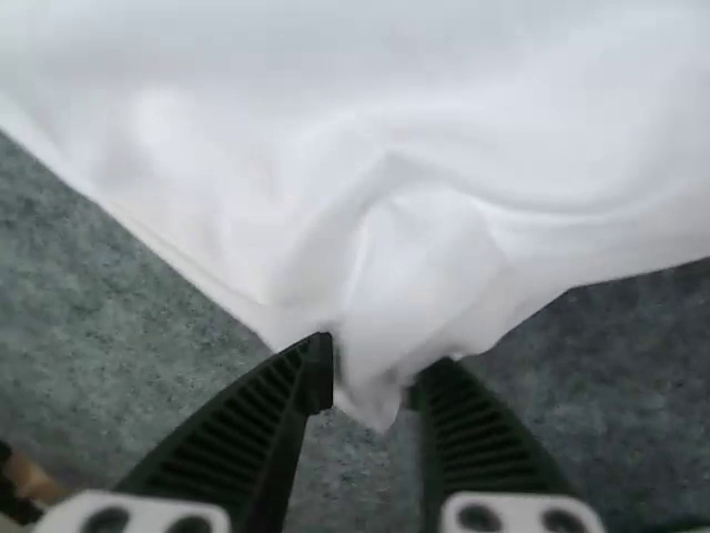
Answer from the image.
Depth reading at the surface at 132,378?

171 millimeters.

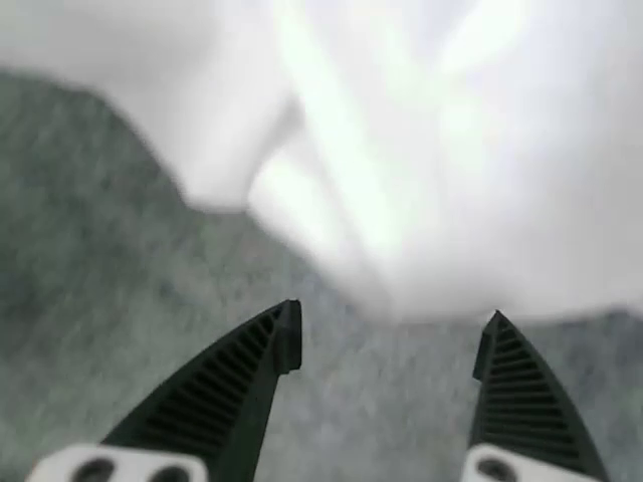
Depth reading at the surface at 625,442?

203 millimeters.

